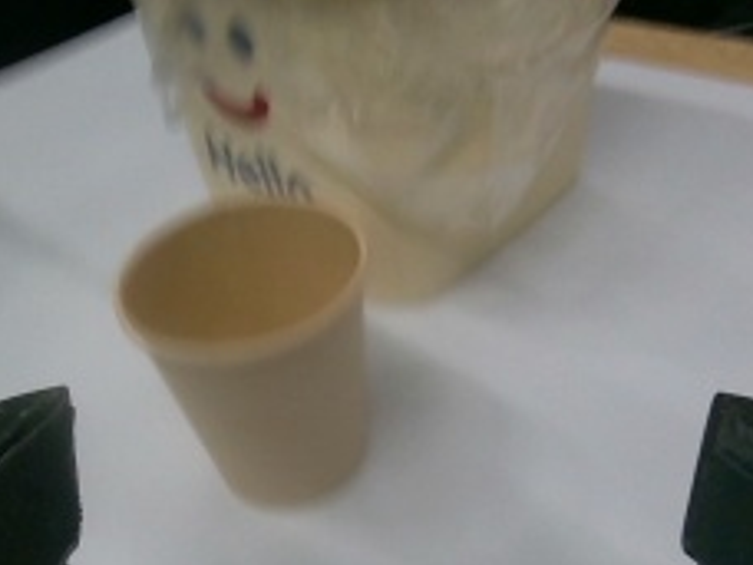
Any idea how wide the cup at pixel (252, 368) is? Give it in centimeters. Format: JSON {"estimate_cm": 5.9}
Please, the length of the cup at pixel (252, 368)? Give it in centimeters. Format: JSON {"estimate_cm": 9.7}
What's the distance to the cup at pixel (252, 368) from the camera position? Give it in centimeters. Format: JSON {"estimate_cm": 18.2}
